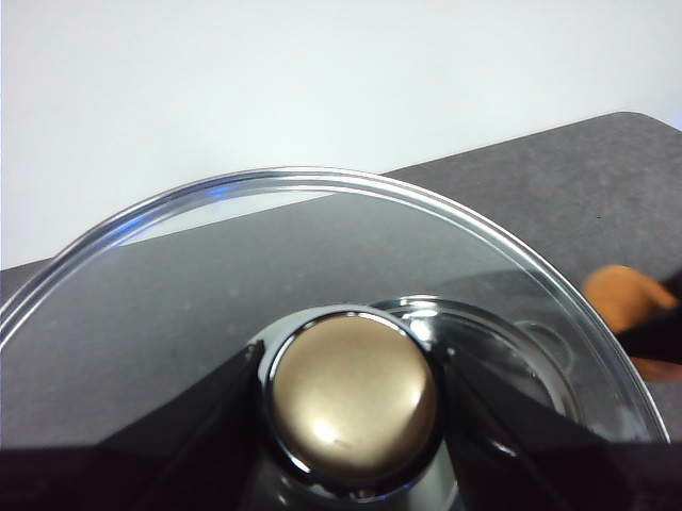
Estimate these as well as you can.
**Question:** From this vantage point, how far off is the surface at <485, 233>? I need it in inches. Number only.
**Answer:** 8.5

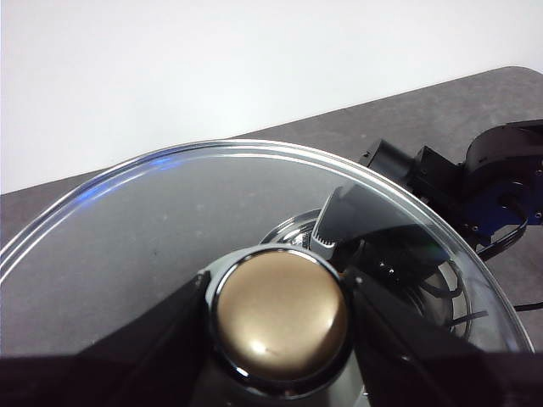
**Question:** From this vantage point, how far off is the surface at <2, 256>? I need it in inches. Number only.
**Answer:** 6.9

